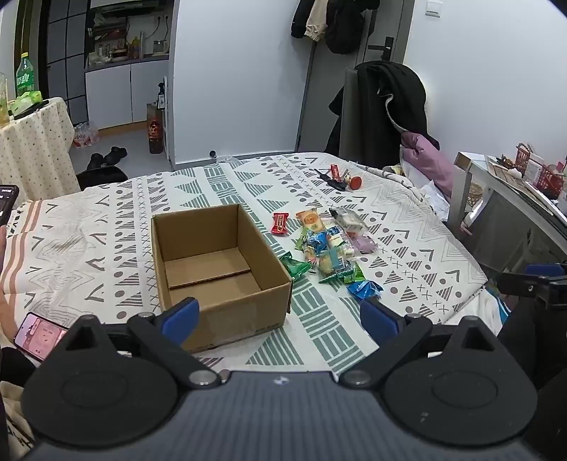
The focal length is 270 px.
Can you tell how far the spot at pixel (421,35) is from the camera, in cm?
Around 83.8 centimeters.
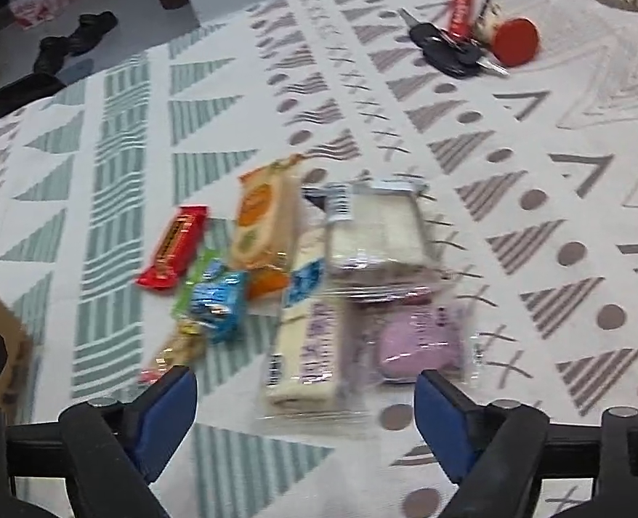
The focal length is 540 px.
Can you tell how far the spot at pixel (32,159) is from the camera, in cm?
Around 53.3 centimeters.
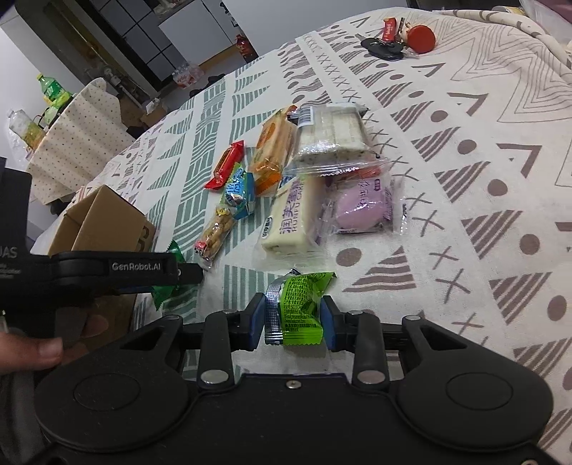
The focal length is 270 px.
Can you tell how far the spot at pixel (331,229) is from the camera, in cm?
Around 20.0 centimeters.
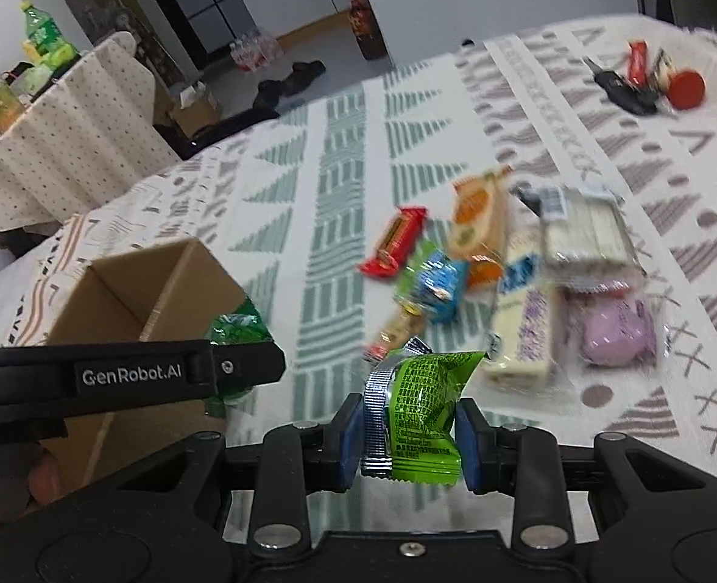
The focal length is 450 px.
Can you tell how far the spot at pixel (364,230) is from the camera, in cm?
Around 39.8 centimeters.
